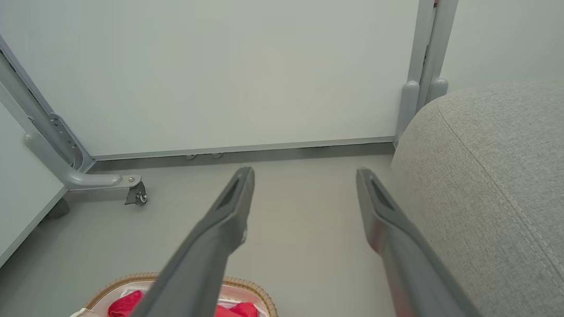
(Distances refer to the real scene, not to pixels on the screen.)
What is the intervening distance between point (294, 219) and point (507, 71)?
0.616 meters

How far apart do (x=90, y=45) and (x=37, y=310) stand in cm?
60.0

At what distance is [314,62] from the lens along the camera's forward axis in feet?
1.947

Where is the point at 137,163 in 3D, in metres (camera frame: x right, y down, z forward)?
(-0.495, 0.018, 0.905)

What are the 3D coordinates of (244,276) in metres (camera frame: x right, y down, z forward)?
(-0.076, 0.245, 0.542)

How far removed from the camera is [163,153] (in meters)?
0.805

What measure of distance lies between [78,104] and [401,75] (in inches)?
33.49

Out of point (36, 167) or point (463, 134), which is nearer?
point (463, 134)

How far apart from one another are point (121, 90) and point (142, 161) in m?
0.308

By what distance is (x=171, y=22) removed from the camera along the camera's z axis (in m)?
0.562

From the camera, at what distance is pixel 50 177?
692 millimetres

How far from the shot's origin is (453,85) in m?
0.599

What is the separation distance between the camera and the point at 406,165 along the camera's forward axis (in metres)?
0.368

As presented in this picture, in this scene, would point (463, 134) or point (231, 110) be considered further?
point (231, 110)

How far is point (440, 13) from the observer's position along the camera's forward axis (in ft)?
1.673

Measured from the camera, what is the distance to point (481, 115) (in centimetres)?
28.8

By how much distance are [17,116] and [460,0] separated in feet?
3.357

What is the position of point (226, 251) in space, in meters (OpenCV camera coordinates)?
(-0.017, 0.029, 0.082)

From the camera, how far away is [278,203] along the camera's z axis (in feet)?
2.218

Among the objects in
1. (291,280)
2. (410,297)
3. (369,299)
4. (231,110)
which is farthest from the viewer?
(231,110)

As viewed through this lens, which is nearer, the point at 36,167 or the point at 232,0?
the point at 232,0

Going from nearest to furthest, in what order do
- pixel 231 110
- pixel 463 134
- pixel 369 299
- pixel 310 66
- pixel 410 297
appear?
1. pixel 410 297
2. pixel 463 134
3. pixel 369 299
4. pixel 310 66
5. pixel 231 110

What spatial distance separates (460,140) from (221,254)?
12.06 inches
